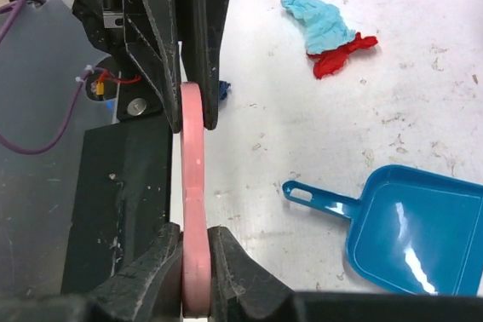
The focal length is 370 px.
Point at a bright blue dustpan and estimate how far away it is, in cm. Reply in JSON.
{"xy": [422, 215], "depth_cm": 34.6}
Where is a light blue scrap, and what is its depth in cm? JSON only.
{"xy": [327, 32], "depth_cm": 46.3}
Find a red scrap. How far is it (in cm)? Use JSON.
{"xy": [332, 58], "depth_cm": 44.7}
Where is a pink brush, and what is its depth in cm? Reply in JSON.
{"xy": [197, 253], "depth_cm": 11.1}
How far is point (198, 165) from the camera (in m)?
0.148
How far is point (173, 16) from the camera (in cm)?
19.2
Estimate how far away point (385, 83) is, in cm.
41.9
